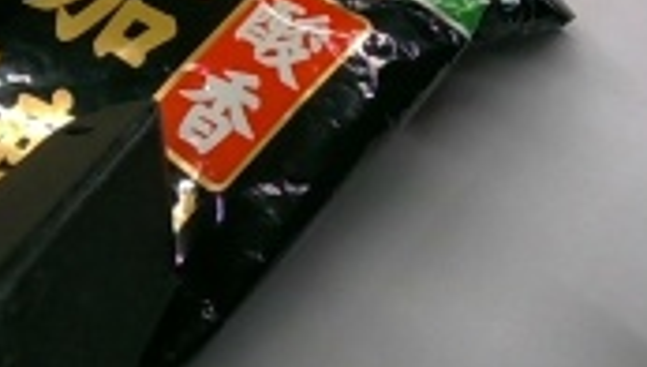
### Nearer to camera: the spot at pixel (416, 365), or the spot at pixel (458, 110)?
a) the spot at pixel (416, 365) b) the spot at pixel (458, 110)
a)

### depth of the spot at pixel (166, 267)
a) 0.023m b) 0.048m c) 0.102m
c)

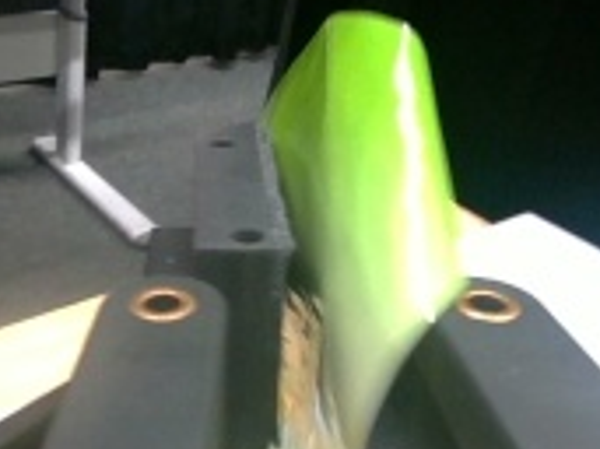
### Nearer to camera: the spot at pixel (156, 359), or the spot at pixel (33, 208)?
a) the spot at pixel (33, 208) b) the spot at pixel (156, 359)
b)

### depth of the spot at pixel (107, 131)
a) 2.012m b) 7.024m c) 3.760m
a)

